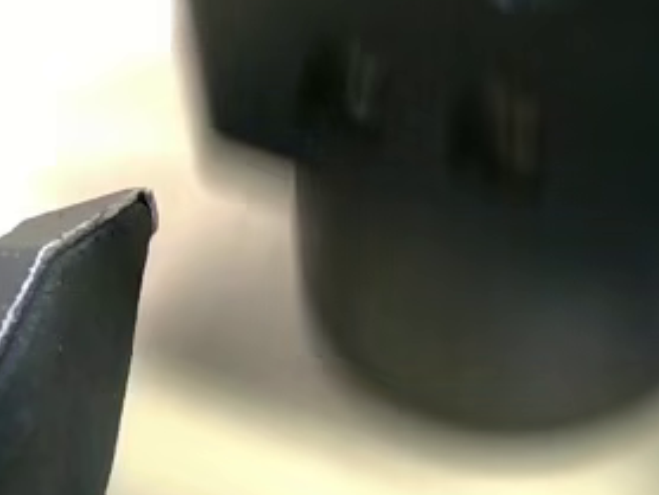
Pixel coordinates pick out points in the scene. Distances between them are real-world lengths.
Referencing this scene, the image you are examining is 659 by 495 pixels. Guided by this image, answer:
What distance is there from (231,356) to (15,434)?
1.46 inches

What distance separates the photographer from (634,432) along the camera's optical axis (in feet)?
0.317

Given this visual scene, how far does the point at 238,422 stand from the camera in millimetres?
99

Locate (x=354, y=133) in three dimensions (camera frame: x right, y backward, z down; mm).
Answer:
(2, -66, -8)

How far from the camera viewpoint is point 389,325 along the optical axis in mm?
92

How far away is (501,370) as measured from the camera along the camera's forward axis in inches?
3.56

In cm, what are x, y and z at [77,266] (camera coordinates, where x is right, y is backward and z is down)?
(-2.1, -7.9, 0.1)

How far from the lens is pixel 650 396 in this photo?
9.7 cm

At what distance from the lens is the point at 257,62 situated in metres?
0.064

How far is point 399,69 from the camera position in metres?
0.061

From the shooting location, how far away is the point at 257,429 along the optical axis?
9.9cm

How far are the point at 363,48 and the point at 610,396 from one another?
51 mm

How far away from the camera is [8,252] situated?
0.076 metres

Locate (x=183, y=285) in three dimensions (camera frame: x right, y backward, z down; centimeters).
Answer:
(-1.7, -10.9, 0.4)
